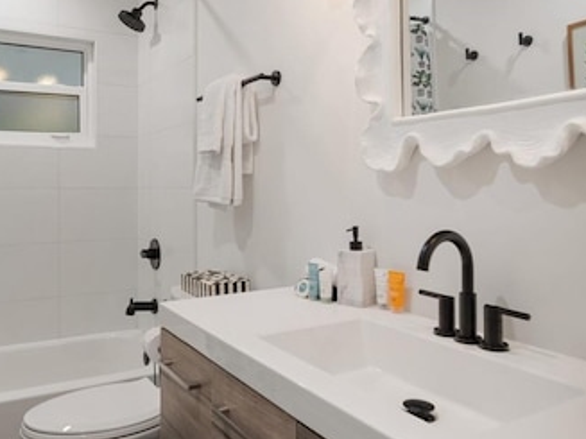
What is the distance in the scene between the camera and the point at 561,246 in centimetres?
104

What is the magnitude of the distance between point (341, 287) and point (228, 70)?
3.61ft

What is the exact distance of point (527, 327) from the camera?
1.10m

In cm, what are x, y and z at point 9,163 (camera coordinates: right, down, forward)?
(-153, -30, 251)

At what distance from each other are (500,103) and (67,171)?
91.5 inches

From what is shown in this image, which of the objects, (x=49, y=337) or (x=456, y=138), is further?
(x=49, y=337)

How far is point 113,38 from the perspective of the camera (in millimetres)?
2824

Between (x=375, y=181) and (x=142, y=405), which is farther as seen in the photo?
(x=142, y=405)

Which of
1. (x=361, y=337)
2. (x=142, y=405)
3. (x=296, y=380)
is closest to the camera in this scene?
(x=296, y=380)

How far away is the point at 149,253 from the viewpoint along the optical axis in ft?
8.71

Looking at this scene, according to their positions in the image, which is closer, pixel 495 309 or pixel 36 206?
pixel 495 309

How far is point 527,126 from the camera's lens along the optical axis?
106cm

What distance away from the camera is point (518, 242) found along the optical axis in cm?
111

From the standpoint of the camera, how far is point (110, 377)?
223 cm

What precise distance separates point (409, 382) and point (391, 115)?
641 millimetres

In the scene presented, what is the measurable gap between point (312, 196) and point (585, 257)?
788 millimetres

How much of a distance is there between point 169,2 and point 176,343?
1.92 m

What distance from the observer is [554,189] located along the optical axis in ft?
3.43

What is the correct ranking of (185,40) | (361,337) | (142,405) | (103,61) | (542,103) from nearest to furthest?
(542,103) < (361,337) < (142,405) < (185,40) < (103,61)

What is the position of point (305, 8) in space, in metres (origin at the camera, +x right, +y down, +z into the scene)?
(0.03, -0.68, 1.63)

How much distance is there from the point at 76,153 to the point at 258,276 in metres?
1.50

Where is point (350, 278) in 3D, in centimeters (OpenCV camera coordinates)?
(14, 16, 137)

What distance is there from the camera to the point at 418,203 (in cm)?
130
